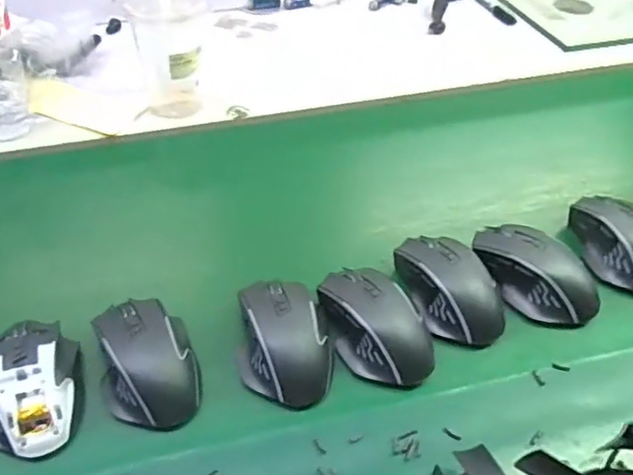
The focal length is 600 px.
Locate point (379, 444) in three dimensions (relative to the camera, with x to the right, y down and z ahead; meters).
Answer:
(0.043, 0.149, 0.421)

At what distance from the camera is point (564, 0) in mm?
991

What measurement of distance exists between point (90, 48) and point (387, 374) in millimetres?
568

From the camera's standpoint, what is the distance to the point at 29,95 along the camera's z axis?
2.234 feet

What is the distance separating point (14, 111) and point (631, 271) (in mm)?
634

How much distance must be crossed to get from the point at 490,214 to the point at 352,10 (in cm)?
45.7

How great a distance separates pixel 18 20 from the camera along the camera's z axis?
2.298ft

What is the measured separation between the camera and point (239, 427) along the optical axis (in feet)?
1.385

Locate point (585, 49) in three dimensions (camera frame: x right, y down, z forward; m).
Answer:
(0.344, -0.237, 0.880)

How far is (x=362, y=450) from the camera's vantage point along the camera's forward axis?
0.417 meters

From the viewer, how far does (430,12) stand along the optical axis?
37.20 inches

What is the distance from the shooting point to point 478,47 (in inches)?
35.05

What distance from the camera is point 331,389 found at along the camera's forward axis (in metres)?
0.456

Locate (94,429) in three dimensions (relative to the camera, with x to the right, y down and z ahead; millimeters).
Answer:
(-169, 146, 423)

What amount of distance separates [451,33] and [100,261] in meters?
0.581

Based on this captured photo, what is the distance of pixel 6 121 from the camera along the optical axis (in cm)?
64.5
